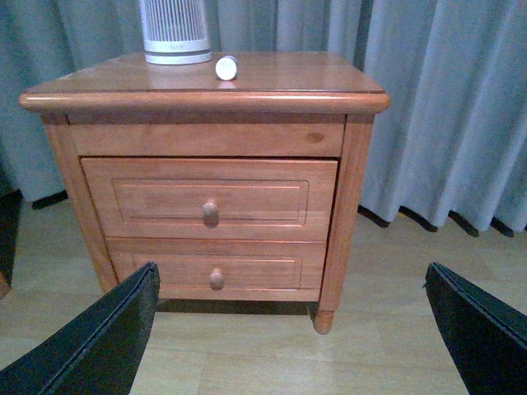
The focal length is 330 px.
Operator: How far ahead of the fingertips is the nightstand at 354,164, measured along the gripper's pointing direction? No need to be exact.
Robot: About 36 cm.
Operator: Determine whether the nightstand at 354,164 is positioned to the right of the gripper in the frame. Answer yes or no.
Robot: Yes
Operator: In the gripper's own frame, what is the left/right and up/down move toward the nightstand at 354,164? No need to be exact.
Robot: 12 cm right, 12 cm down.
